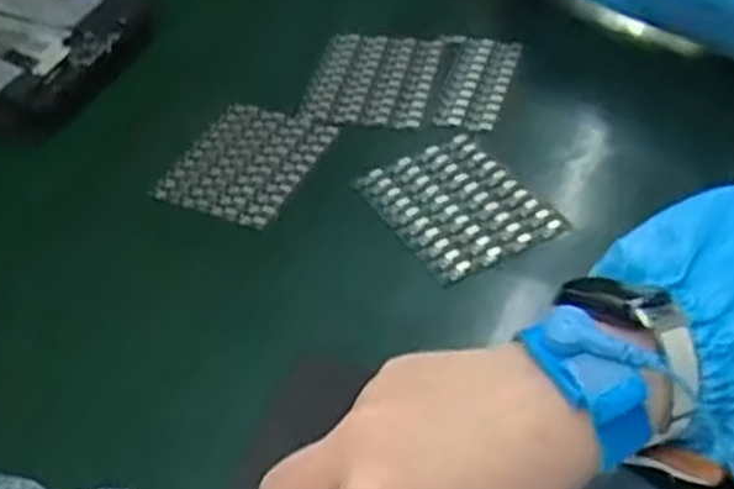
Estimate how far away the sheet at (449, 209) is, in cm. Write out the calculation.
Endpoints: (354, 184), (569, 227)
True span ≈ 12.5 cm
Span in pixels = sqrt((569 - 354)^2 + (227 - 184)^2) = 219 px
Focal length ≈ 920 px
Depth = focal length * true span / span in pixels = 920 * 12.5 / 219 = 52.5 cm
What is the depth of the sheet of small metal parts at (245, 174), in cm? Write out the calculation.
Endpoints: (152, 195), (339, 129)
True span ≈ 12.2 cm
Span in pixels = sqrt((339 - 152)^2 + (195 - 129)^2) = 198 px
Depth = focal length * true span / span in pixels = 920 * 12.2 / 198 = 56.7 cm
